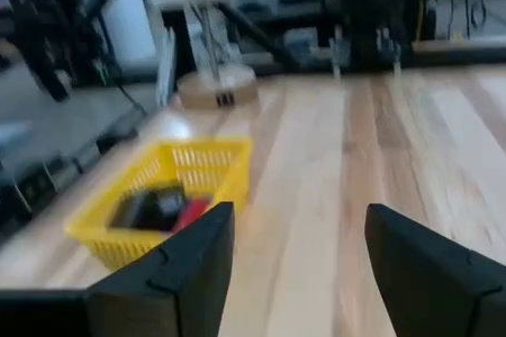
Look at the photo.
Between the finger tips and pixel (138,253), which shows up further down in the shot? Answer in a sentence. In the shot, pixel (138,253) appears further down.
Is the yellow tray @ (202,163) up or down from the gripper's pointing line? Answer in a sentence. In the gripper frame, pointing straight at the yellow tray @ (202,163) requires the gripper to move down.
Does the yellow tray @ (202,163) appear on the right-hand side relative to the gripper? no
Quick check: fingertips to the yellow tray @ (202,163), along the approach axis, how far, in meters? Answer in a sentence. In the gripper's forward direction, the gap from the tips to the yellow tray @ (202,163) measures 0.274 meters.
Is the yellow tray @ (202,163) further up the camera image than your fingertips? Yes.
